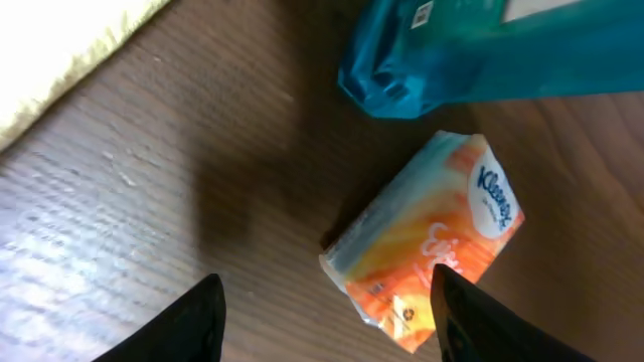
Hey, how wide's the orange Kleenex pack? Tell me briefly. The orange Kleenex pack has a width of 5.3 cm.
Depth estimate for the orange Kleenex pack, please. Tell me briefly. From the viewpoint of this photo, the orange Kleenex pack is 11.9 cm away.
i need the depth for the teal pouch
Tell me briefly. The teal pouch appears at a camera distance of 6.6 cm.
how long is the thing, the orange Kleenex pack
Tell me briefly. Judging from the image, the orange Kleenex pack is about 7.7 cm long.
